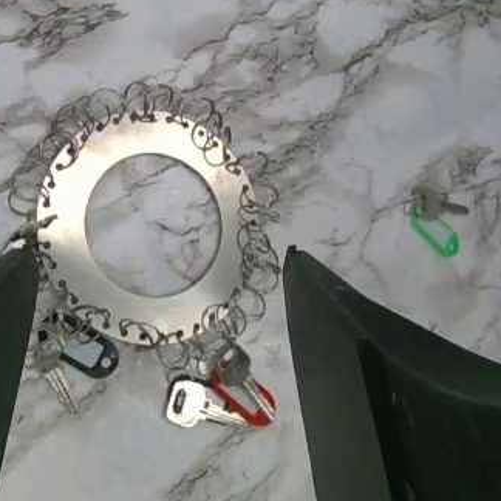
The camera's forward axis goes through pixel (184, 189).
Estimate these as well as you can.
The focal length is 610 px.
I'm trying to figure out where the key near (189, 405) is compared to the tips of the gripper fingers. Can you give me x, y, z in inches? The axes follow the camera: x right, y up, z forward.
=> (0.3, -4.2, 8.0)
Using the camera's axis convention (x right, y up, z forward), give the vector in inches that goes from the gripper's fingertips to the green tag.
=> (7.5, -0.5, 11.5)
